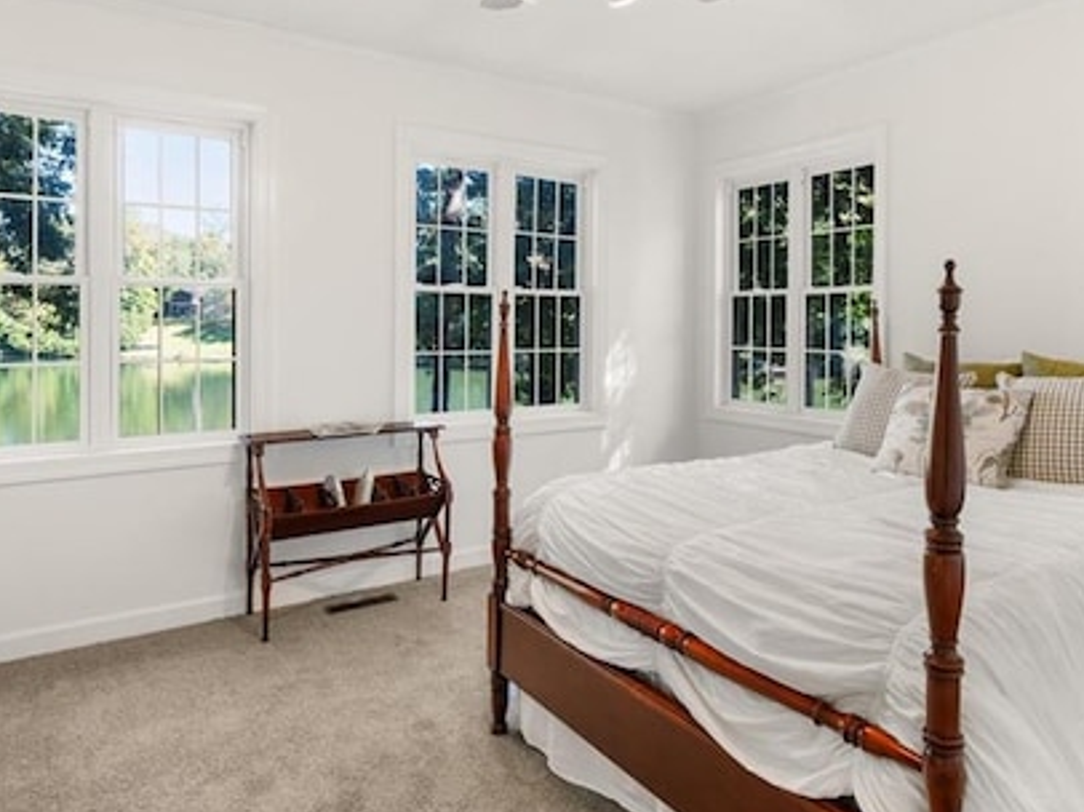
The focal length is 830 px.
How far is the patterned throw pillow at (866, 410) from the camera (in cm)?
337.9
